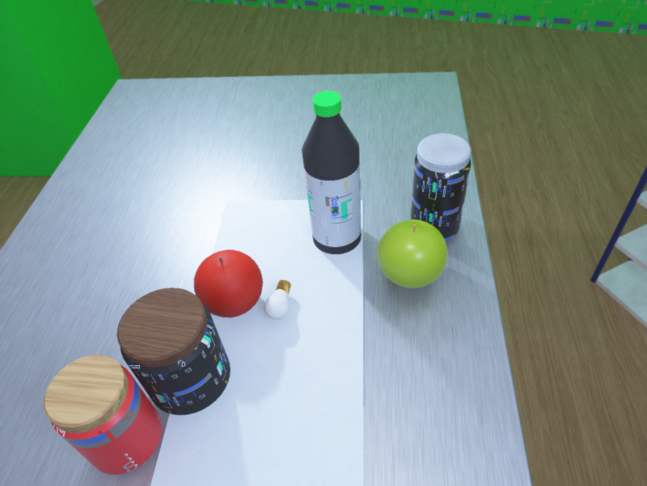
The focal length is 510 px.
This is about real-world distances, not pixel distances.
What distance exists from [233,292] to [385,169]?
0.339 metres

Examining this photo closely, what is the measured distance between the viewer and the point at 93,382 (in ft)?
1.457

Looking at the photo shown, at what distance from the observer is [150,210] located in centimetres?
75.9

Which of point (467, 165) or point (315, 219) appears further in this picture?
point (315, 219)

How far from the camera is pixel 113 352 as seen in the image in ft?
1.946

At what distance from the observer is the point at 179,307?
48.9 centimetres

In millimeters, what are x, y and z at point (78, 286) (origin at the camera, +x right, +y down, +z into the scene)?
(-321, 57, 667)

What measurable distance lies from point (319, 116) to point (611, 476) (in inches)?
48.11

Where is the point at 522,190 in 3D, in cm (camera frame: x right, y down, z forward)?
(76.5, -20.1, 196.2)

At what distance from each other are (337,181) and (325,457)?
0.953ft

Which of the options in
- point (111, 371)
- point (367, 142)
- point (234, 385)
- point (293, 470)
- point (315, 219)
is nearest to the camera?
point (111, 371)

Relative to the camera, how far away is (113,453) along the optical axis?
460mm

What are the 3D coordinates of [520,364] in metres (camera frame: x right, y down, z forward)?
(0.567, 0.350, 1.466)

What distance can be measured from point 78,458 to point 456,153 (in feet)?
1.698

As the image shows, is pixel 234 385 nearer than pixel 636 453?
Yes

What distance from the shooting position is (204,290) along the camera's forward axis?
56.8 centimetres

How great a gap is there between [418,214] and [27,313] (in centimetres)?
51.0

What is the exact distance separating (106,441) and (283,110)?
0.639m

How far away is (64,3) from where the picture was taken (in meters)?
1.986

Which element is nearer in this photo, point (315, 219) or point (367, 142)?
point (315, 219)

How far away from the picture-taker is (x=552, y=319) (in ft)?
5.123

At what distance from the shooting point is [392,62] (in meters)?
2.706

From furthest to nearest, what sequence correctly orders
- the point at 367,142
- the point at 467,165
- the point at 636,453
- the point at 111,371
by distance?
1. the point at 636,453
2. the point at 367,142
3. the point at 467,165
4. the point at 111,371
